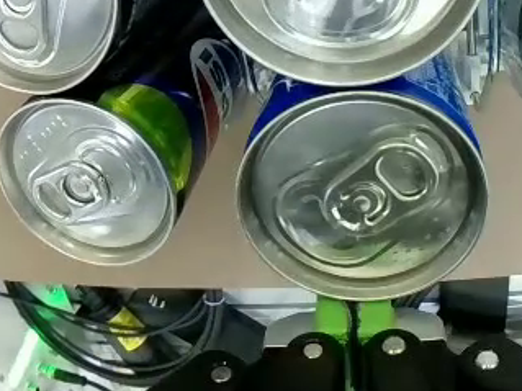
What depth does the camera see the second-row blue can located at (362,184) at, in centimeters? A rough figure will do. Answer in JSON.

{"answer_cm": 12}

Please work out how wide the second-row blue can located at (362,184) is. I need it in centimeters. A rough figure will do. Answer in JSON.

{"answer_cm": 5}

